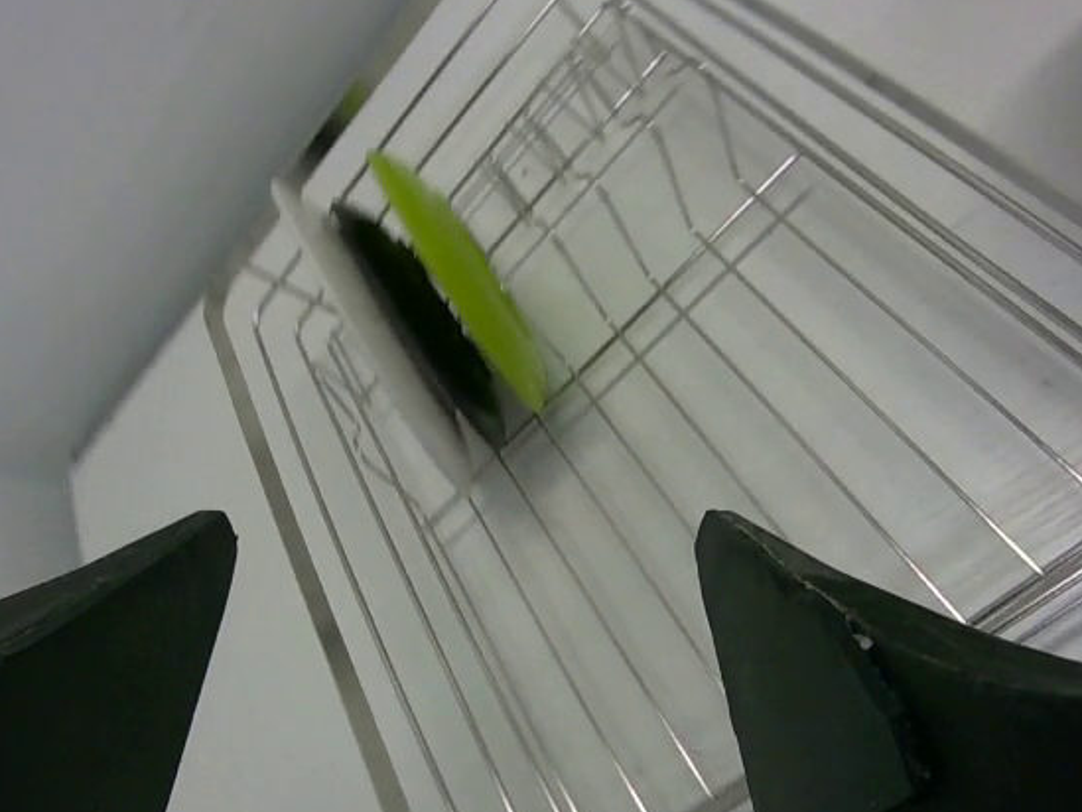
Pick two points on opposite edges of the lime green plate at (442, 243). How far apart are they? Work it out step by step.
Real size ≈ 12.8 cm
Edges: (388, 155), (545, 399)
Size in the image = √((545 - 388)² + (399 - 155)²) = 290 px
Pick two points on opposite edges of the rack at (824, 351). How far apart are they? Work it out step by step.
Real size ≈ 43.4 cm
Edges: (306, 592), (985, 170)
Size in the image = √((985 - 306)² + (592 - 170)²) = 799 px
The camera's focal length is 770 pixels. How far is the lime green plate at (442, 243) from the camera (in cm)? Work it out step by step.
Distance = focal length · real size / size in the image = 770 · 12.8 / 290 = 34.0 cm
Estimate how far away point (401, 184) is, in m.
0.319
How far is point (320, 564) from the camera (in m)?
0.510
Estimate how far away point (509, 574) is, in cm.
40.7
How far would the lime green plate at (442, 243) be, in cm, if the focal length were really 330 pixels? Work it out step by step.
Distance = focal length · real size / size in the image = 330 · 12.8 / 290 = 14.6 cm
